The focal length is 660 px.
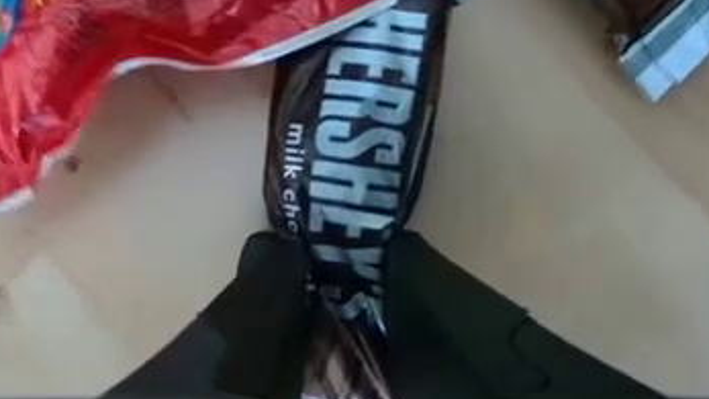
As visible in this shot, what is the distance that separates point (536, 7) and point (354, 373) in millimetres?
71

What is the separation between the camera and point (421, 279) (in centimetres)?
8.8

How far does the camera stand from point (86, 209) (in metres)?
0.11

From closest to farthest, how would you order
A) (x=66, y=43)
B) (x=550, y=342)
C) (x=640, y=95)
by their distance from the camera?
(x=550, y=342)
(x=66, y=43)
(x=640, y=95)

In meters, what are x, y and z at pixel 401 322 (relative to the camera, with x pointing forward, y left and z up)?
(0.089, -0.006, -0.016)

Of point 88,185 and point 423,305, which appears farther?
point 88,185

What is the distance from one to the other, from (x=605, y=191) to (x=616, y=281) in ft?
0.05

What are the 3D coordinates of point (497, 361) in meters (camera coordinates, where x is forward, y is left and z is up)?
(0.068, -0.014, -0.016)

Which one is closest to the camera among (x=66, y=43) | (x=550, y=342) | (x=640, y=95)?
(x=550, y=342)

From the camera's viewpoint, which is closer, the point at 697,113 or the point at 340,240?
the point at 340,240

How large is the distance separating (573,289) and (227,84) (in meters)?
0.07

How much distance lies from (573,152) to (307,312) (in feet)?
0.19

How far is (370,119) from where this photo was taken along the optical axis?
0.326ft

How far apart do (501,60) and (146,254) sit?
7.1 cm

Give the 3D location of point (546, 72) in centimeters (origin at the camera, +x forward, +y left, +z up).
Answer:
(11.9, -3.3, 2.2)

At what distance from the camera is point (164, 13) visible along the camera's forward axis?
0.10m

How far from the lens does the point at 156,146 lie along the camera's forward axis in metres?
0.11

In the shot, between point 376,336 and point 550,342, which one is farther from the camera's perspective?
point 376,336

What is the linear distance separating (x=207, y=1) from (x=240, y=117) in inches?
0.92

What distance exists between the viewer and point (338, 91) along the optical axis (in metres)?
0.10

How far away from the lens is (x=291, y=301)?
0.08 meters

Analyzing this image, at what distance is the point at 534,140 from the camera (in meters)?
0.12

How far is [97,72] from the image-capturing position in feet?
0.32
